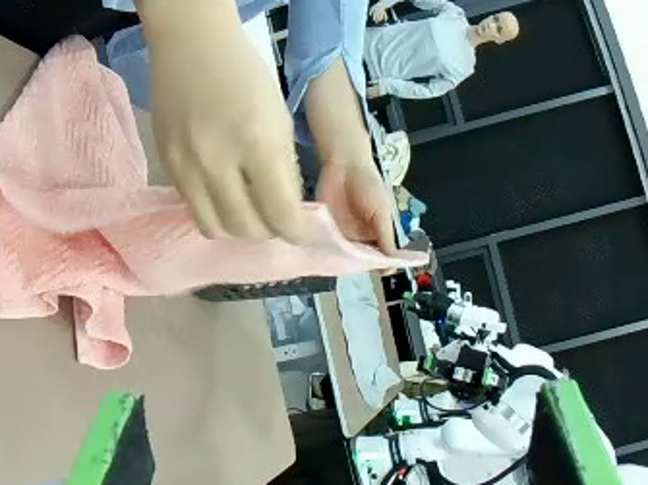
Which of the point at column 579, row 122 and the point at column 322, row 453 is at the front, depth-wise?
The point at column 322, row 453
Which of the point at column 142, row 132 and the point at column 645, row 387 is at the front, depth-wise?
The point at column 142, row 132
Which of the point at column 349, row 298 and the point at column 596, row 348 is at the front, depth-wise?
The point at column 349, row 298
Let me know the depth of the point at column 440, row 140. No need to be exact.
16 feet
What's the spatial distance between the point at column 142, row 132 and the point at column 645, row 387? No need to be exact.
15 feet
